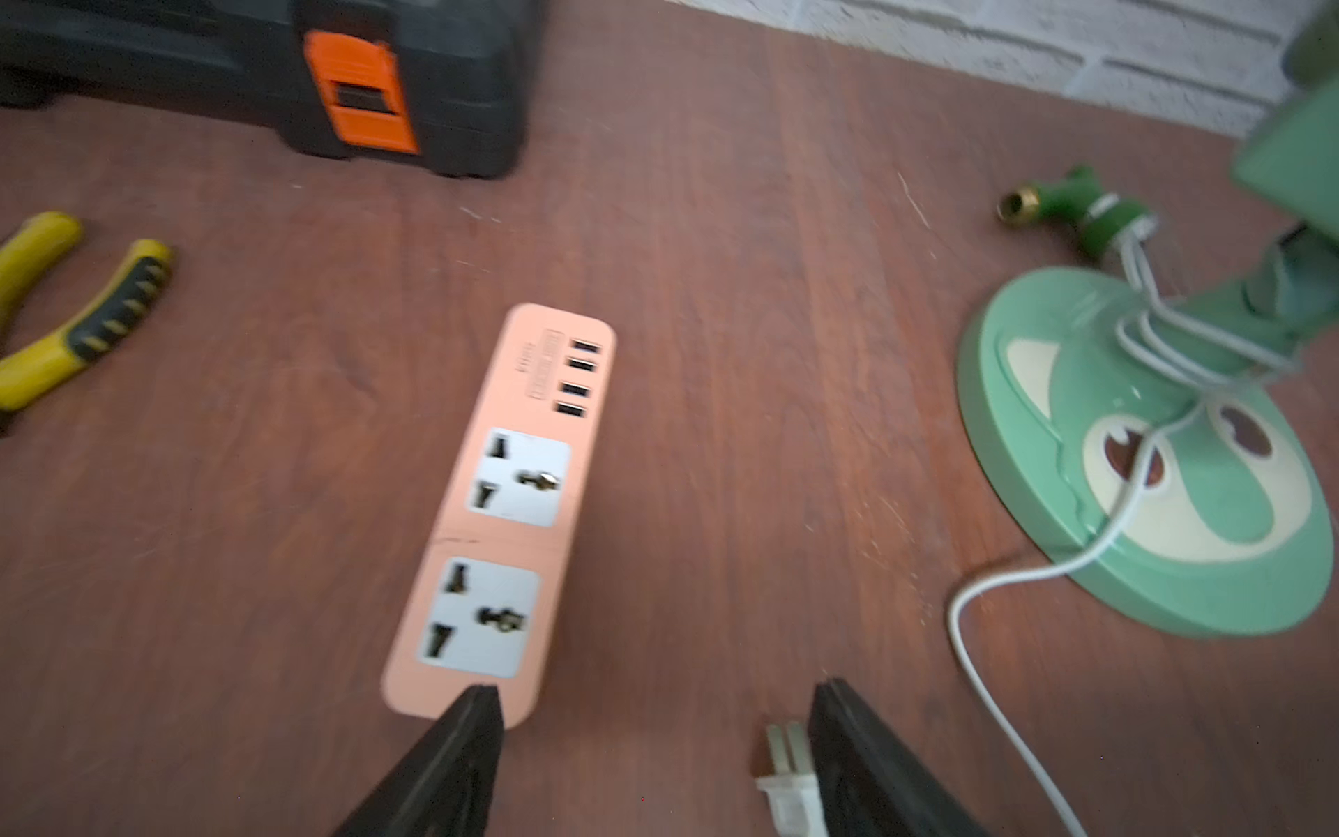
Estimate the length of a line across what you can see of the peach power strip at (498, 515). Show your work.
True span ≈ 5.0 cm
Opposite edges: (443, 502), (573, 534)
Apparent span = √((573 − 443)² + (534 − 502)²) = 134 px
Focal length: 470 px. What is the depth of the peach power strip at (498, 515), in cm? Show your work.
Depth = focal length × true span / apparent span = 470 × 5.0 / 134 = 17.5 cm
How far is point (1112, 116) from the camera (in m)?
0.444
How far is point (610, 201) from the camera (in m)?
0.288
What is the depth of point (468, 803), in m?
0.085
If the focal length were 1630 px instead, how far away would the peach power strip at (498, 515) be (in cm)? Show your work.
Depth = focal length × true span / apparent span = 1630 × 5.0 / 134 = 60.8 cm
